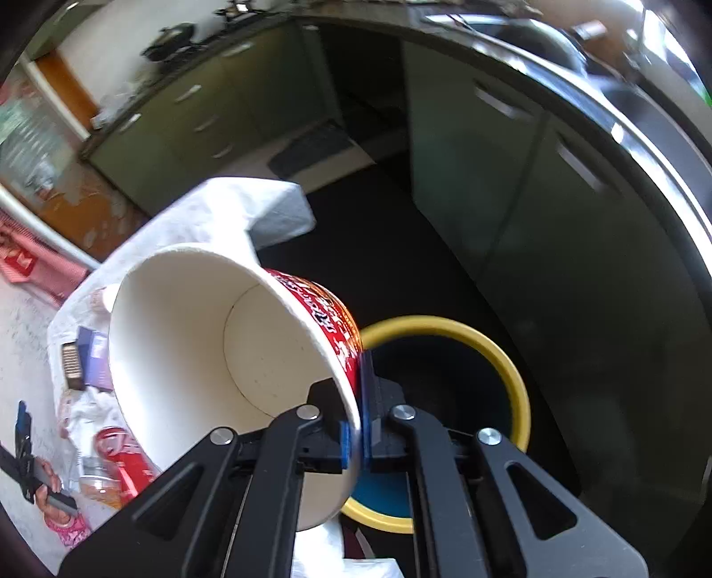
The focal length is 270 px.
**Question:** Along the viewing direction, how far away is the noodle cup at pixel (x=214, y=356)?
[a] 3.9 inches
[b] 6.1 inches
[c] 2.5 inches
**Answer:** b

**Question:** How far does the camera sit from the spot at pixel (x=163, y=121)?
[a] 17.5 inches
[b] 36.8 inches
**Answer:** b

**Question:** What's the z-distance of the spot at pixel (x=264, y=104) from the camera?
[a] 24.7 inches
[b] 45.7 inches
[c] 84.4 inches
**Answer:** b

**Question:** Can you tell me which is farther away, the spot at pixel (x=310, y=460) or the spot at pixel (x=139, y=310)?
[a] the spot at pixel (x=310, y=460)
[b] the spot at pixel (x=139, y=310)
**Answer:** b

**Question:** how far is the spot at pixel (x=310, y=460) from the noodle cup at pixel (x=214, y=356) in real life
[a] 4.6 inches
[b] 8.3 inches
**Answer:** a

